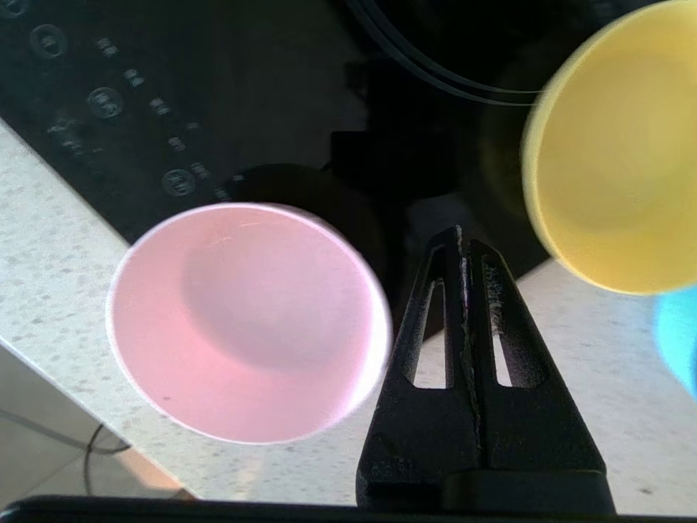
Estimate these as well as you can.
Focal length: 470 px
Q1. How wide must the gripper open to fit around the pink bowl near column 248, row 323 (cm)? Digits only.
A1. 13.0

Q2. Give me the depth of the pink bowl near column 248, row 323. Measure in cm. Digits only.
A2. 26.2

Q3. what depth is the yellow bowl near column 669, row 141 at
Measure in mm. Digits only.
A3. 226

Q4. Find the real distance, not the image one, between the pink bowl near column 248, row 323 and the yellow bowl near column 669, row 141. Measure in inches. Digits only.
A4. 9.3

